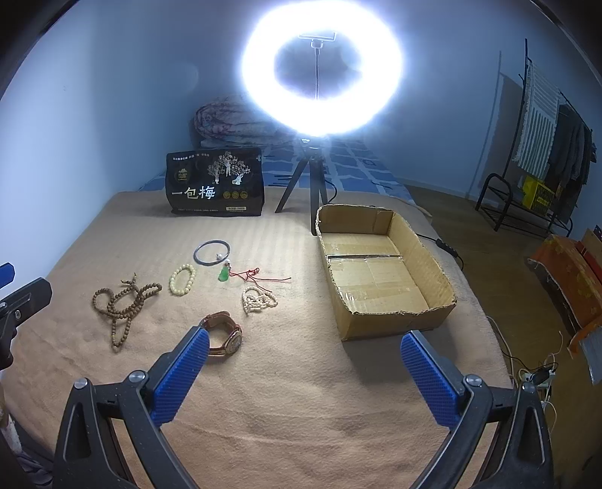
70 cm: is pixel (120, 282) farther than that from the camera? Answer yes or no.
No
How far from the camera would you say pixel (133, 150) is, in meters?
0.612 m
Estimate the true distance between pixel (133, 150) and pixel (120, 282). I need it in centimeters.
60.8 cm
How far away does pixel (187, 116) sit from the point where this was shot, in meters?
0.927 m
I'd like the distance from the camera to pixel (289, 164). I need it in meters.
0.860 m
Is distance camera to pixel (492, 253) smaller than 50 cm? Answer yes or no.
No
